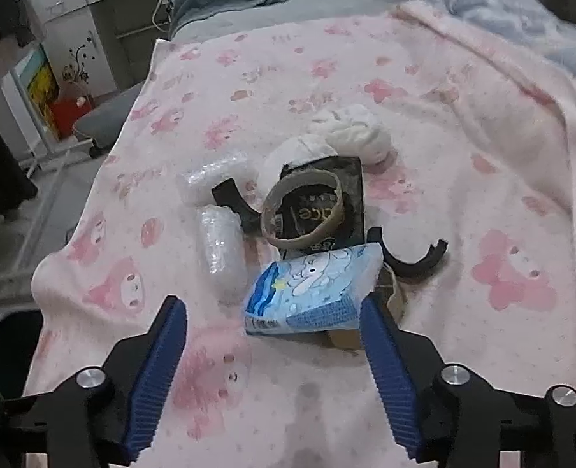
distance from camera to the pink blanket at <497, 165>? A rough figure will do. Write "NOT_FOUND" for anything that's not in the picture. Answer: 30 cm
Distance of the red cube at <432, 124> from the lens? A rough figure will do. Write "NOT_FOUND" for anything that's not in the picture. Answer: NOT_FOUND
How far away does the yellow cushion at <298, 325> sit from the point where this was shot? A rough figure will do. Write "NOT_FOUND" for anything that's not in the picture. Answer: NOT_FOUND
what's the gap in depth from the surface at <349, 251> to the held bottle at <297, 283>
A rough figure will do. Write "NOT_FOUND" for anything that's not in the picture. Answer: NOT_FOUND
